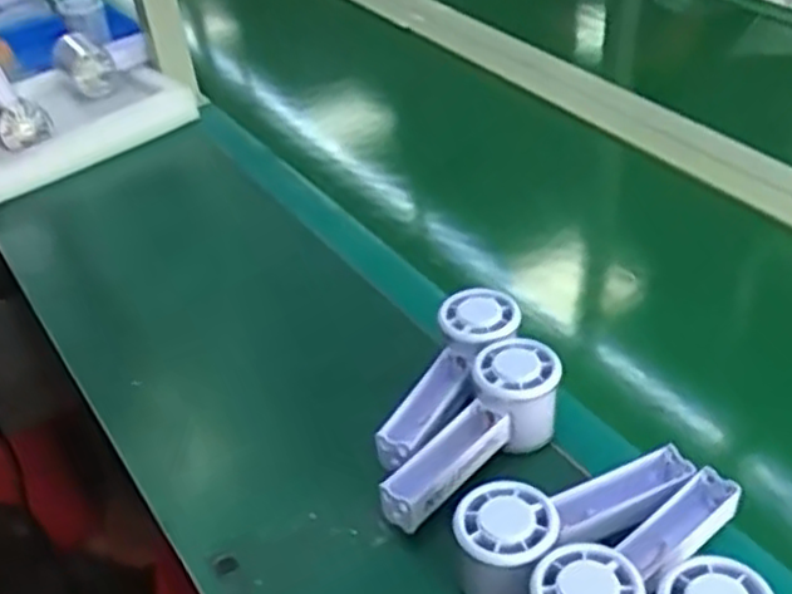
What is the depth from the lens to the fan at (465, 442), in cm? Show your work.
Opposite edges: (549, 347), (406, 534)
Real span across the view ~ 15.1 cm
Span in pixels = sqrt((549 - 406)**2 + (534 - 347)**2) = 235 px
Focal length ~ 890 px
Distance = focal length * real span / span in pixels = 890 * 15.1 / 235 = 57.2 cm
